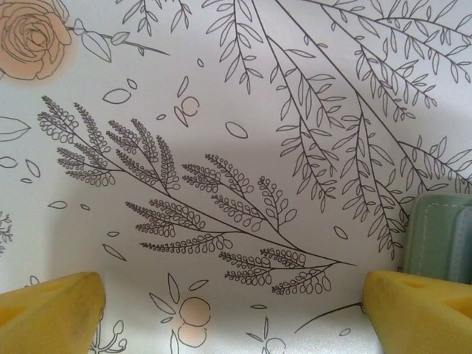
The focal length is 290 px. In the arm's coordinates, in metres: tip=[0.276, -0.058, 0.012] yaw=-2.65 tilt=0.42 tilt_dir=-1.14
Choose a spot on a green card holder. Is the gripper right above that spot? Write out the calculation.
Green card holder: at (439, 228)
Spot straight below the gripper: (243, 281)
Gap right in the image: about 0.059 m
Gap up in the image: about 0.018 m
Image right, in the arm's axes = (cos(yaw), sin(yaw)) = (cos(-2.65), sin(-2.65)) = (-0.882, -0.472)
Image up, in the arm's axes = (-sin(yaw), cos(yaw)) = (0.472, -0.882)
Move = gap right * image right + gap up * image up = 0.059 * (-0.882, -0.472) + 0.018 * (0.472, -0.882) = (-0.044, -0.044) m
New position = tip + move = (0.276, -0.058) + (-0.044, -0.044) = (0.232, -0.102) m
Length of the move = sqrt((-0.044)^2 + (-0.044)^2) = 0.062 m
Lined up (within 0.02 m)? 0.062 >= 0.02, so no
